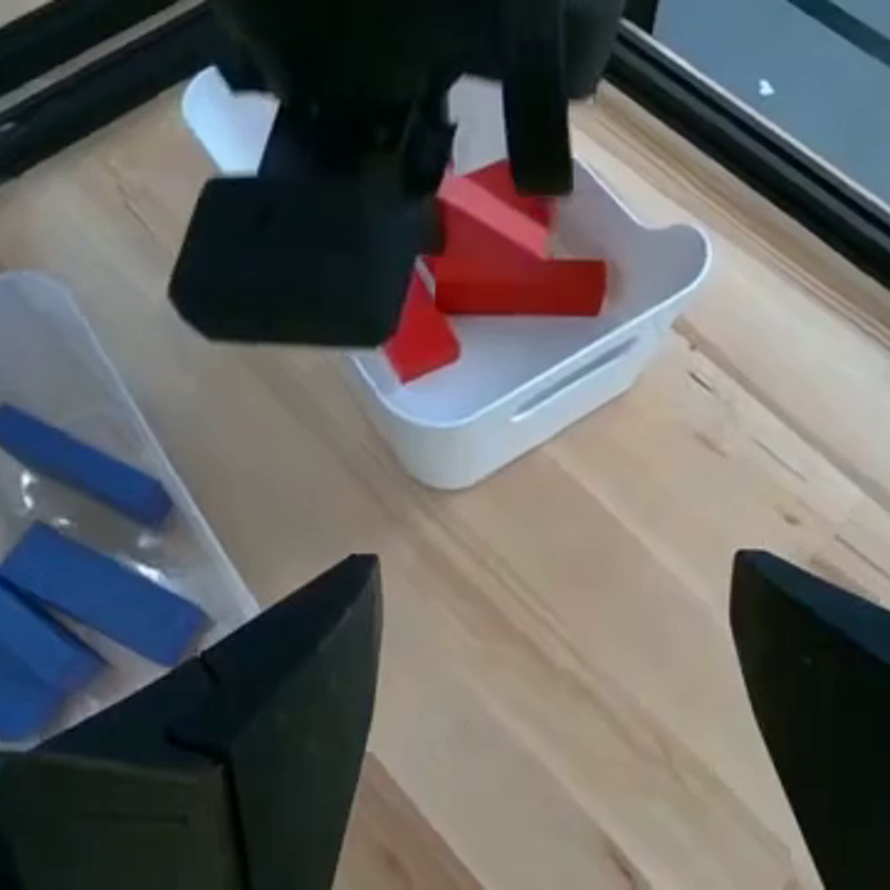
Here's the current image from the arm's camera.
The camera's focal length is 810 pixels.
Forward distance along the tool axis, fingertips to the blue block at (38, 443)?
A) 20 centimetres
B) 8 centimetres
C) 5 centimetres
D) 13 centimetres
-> A
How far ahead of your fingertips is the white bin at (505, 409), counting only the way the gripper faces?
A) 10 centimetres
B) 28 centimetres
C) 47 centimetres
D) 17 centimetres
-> D
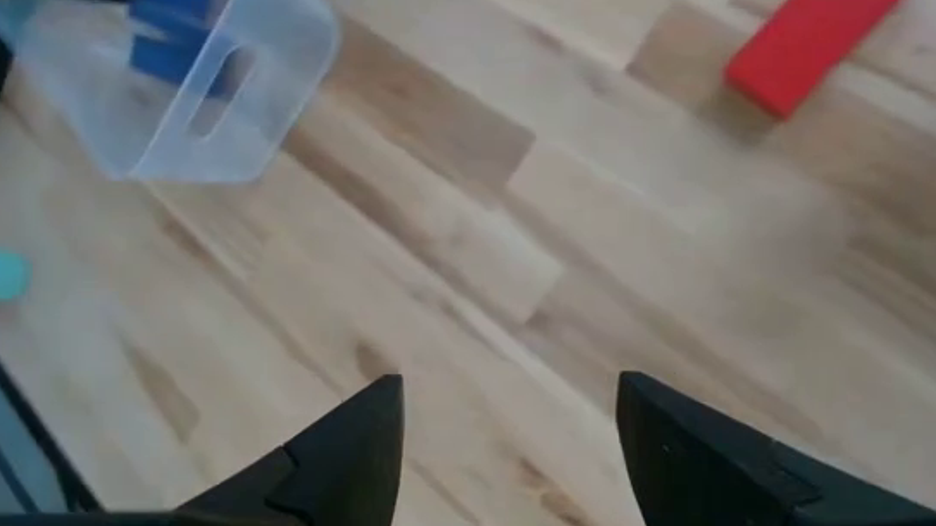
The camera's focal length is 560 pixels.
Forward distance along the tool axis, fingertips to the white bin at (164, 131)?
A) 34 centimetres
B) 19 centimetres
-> B
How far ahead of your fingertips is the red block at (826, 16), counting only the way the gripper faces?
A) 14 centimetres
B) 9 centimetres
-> A
